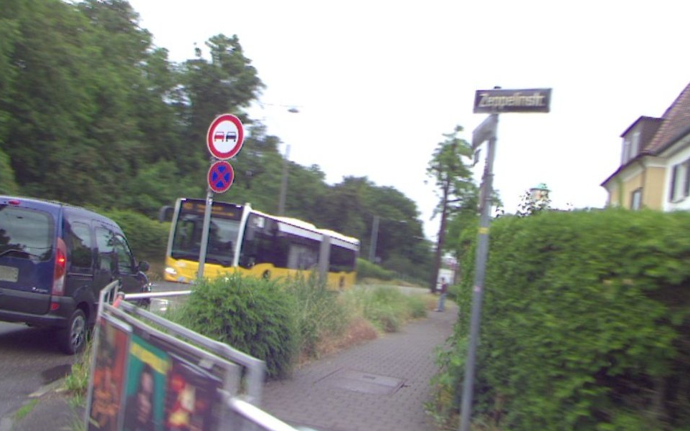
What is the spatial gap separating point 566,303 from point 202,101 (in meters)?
44.3

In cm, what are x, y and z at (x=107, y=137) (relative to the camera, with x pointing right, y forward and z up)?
(-1202, 3559, 375)

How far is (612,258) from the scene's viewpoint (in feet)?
16.1

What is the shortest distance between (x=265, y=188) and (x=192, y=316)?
62.6 meters

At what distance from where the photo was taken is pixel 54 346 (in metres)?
8.28

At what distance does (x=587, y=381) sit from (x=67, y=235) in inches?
245

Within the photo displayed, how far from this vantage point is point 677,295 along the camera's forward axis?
4.58m

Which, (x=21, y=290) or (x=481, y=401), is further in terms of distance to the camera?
(x=21, y=290)

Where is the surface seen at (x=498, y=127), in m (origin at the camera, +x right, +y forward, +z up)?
(1.25, 5.92, 0.69)

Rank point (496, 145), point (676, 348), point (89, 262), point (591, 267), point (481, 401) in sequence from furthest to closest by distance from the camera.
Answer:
point (89, 262)
point (481, 401)
point (496, 145)
point (591, 267)
point (676, 348)

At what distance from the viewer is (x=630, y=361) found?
15.4 feet

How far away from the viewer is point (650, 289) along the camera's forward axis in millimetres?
4633

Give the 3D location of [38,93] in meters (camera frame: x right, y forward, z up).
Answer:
(-14.04, 32.21, 5.35)

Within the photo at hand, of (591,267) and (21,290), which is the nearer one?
(591,267)

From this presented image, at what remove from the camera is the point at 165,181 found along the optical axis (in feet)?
141

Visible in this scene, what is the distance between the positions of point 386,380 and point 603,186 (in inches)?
1424

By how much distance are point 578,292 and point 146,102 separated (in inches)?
1779

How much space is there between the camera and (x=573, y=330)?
505cm

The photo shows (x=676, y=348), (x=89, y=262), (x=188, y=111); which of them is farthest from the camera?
(x=188, y=111)

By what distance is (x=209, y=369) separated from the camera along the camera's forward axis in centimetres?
688

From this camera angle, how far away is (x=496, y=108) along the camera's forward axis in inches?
232

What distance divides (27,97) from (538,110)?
3062 centimetres

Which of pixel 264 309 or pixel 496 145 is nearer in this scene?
pixel 496 145
